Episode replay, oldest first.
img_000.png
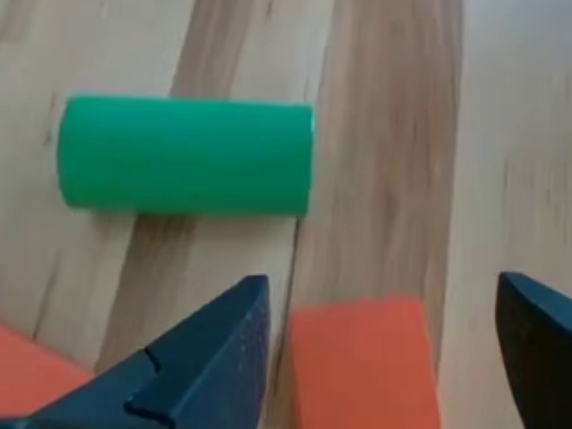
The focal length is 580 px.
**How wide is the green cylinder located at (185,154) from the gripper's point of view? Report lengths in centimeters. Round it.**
3 centimeters

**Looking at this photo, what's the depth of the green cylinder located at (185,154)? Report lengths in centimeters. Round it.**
14 centimeters

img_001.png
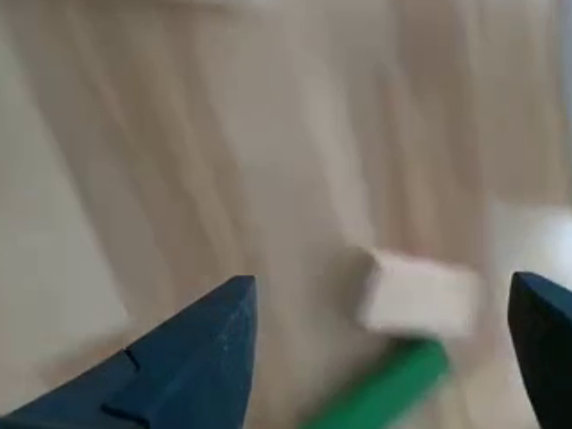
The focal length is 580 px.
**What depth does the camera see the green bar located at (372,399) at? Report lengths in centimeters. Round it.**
25 centimeters

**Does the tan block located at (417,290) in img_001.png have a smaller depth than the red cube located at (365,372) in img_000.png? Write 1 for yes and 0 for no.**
0

